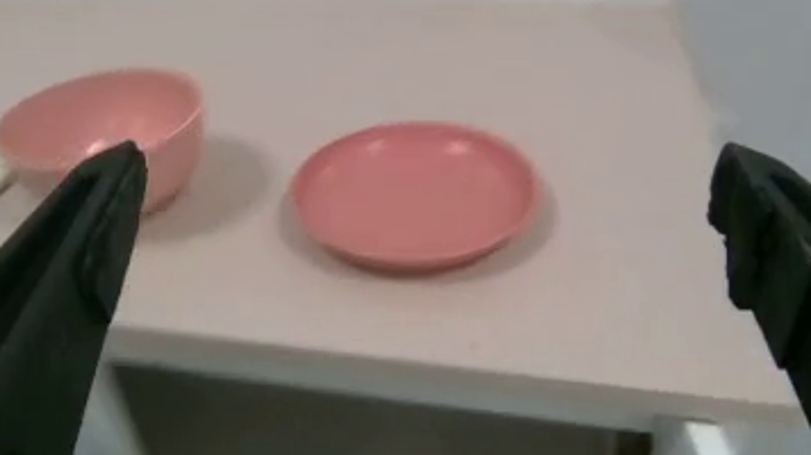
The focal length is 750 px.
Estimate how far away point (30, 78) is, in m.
0.75
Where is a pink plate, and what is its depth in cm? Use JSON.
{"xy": [418, 187], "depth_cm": 54.7}
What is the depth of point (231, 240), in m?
0.51
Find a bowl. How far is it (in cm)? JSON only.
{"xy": [103, 108], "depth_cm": 57.6}
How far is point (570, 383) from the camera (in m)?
0.39
